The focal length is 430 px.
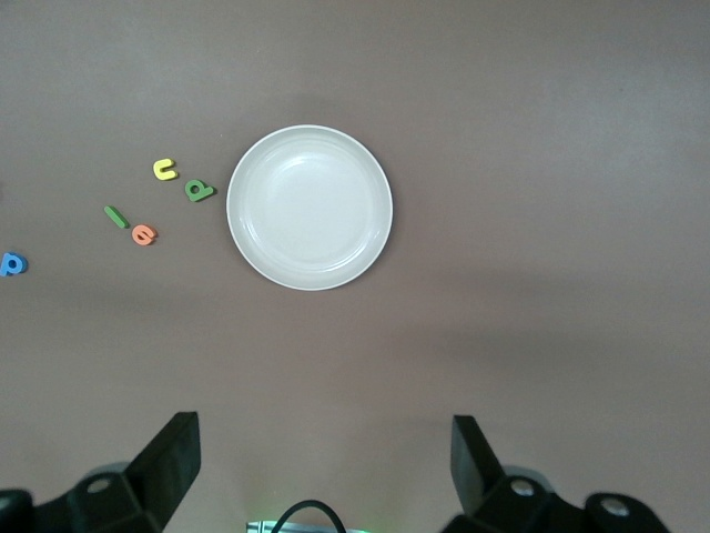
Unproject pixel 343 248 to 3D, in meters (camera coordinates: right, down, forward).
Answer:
(-0.018, -0.025, 0.545)

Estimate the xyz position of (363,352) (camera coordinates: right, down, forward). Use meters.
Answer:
(0.007, 0.114, 0.582)

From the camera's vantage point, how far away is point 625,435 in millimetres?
612

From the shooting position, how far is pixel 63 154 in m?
0.52

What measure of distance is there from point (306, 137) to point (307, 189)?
0.203ft

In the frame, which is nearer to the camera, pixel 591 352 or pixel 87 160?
pixel 87 160

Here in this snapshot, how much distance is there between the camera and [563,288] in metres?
0.56

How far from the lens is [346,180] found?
526 millimetres

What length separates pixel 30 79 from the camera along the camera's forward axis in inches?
19.76

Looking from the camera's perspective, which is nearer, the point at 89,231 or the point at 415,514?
the point at 89,231

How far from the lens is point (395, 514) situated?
0.64 metres

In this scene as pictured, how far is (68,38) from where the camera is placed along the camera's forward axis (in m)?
0.49

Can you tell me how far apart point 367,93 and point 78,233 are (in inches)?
15.96

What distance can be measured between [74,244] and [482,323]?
54.1 cm

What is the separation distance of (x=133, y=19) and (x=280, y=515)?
0.69 meters

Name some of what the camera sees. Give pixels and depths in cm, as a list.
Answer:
- beige plate (308, 207): 53.4 cm

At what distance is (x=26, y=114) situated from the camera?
51.1 cm

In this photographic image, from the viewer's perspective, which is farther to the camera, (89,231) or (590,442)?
(590,442)
